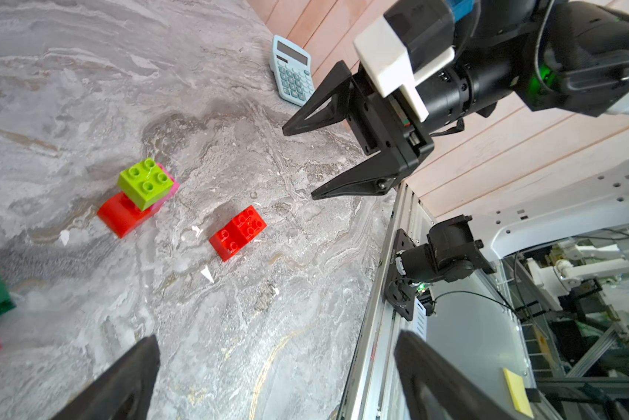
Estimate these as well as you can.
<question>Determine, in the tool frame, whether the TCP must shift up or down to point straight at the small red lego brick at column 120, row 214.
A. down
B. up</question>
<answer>A.</answer>
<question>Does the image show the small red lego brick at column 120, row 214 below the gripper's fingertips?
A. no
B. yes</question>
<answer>A.</answer>
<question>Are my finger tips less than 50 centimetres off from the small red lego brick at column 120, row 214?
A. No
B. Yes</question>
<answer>B.</answer>
